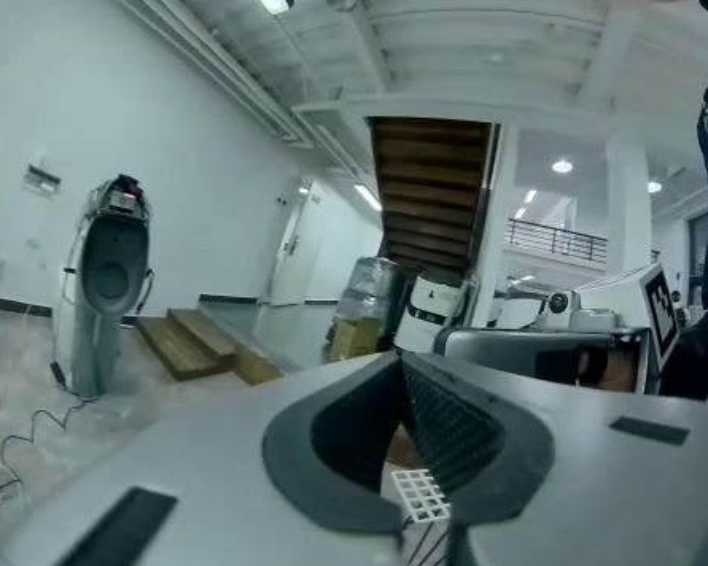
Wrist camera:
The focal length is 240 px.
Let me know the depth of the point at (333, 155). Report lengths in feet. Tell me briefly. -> Around 10.0 ft.
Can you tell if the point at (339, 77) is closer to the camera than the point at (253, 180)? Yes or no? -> yes
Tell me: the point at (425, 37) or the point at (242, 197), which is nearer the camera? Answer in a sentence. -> The point at (425, 37) is closest.
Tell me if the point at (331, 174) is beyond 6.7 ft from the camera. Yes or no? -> yes
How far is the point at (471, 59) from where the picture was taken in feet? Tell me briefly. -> About 3.9 ft.
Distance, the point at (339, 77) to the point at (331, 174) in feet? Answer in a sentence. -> It's about 6.8 ft.
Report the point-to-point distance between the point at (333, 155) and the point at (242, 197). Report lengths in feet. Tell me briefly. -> Around 4.4 ft, point to point.
